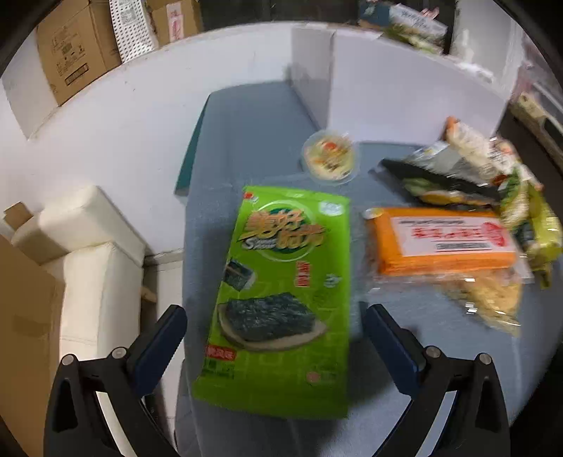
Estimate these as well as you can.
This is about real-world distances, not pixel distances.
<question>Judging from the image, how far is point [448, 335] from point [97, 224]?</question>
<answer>~70.6 centimetres</answer>
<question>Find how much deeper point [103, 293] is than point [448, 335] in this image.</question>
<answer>~31.7 centimetres</answer>
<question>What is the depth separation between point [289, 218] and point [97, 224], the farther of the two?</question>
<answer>~30.3 centimetres</answer>
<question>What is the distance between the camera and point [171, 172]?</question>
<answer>~48.0 centimetres</answer>
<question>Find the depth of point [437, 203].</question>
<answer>~13.7 centimetres</answer>
